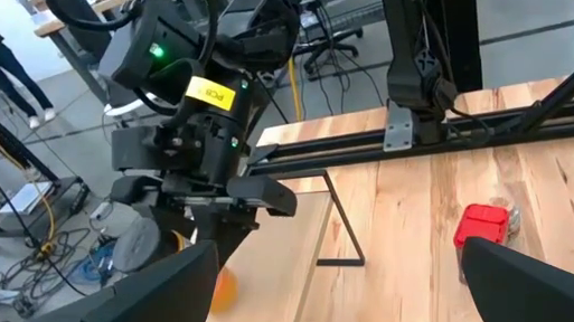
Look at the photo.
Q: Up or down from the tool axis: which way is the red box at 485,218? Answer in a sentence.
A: For pointing at the red box at 485,218, the required vertical shift in the gripper frame is down.
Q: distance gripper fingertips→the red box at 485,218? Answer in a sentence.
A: The gap from the gripper tips to the red box at 485,218 is around 35.2 centimeters.
